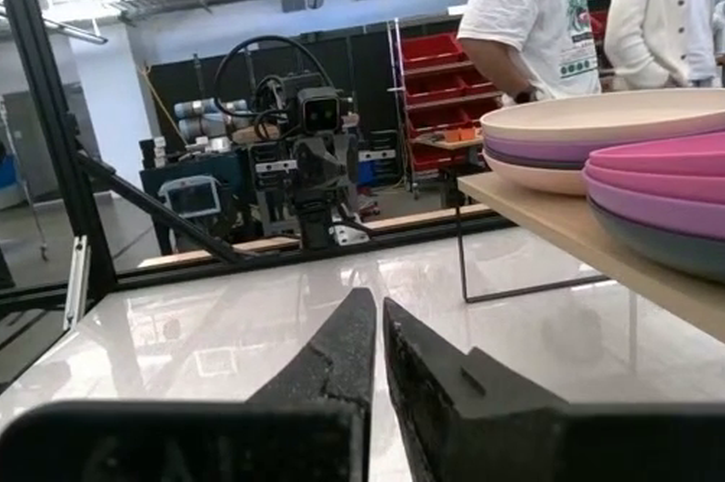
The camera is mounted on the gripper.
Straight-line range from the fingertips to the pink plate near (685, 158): 141 mm.
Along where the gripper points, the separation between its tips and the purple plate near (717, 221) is 63 mm.
